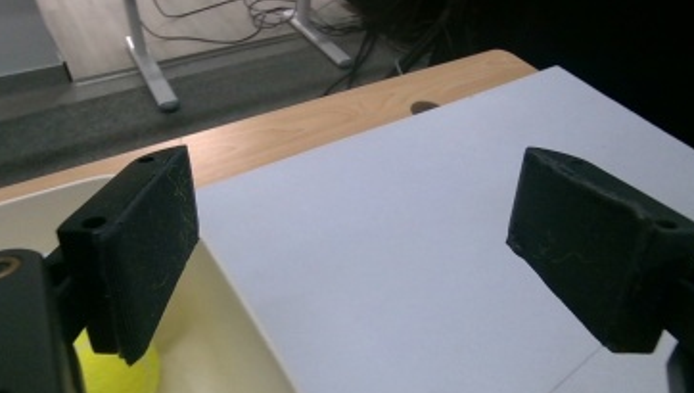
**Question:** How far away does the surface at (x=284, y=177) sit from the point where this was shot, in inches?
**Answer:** I'd say 16 in.

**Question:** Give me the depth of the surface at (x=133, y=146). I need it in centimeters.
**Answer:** About 133 cm.

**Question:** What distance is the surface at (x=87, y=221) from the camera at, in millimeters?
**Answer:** Around 67 mm.

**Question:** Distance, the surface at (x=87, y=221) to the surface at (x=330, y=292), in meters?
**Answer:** Around 0.27 m.

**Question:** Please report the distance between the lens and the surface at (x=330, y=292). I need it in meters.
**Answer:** 0.33 m or so.

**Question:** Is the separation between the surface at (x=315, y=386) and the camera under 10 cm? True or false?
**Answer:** false

